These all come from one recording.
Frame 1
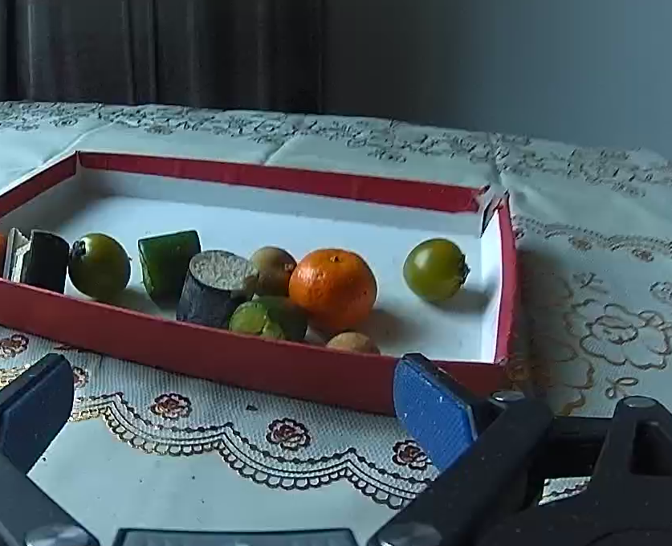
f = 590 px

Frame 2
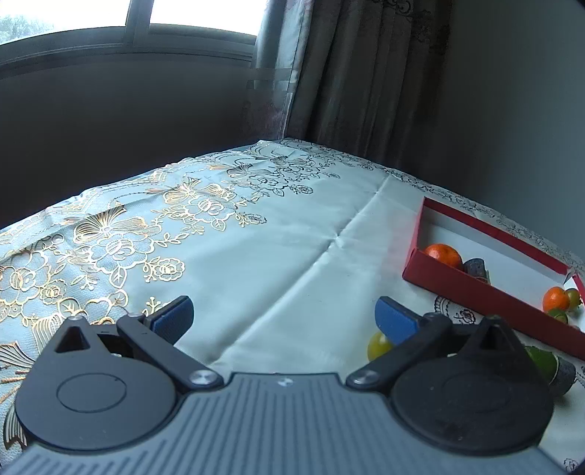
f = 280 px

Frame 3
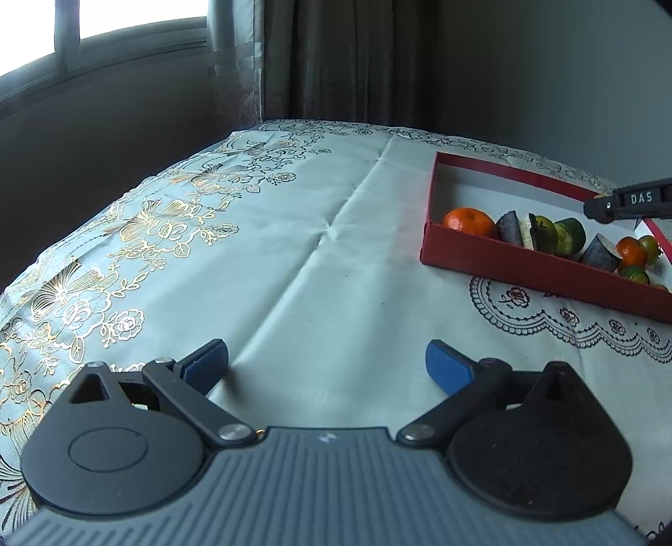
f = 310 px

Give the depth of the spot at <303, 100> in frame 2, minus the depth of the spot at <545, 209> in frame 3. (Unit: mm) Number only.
392
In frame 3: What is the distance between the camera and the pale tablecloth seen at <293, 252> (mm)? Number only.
235
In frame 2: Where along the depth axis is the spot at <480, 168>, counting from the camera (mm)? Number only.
1023
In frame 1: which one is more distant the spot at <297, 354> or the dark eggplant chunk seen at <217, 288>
dark eggplant chunk seen at <217, 288>
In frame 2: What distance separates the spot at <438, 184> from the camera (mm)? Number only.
1203
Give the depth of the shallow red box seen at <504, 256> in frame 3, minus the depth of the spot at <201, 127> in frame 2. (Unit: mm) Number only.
-551
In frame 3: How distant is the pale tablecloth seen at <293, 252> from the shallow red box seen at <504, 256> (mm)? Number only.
154
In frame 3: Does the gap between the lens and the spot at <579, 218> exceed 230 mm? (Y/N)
Y.
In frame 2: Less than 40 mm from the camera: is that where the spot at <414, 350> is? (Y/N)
N.
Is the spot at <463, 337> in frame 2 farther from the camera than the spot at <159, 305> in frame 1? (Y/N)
N.
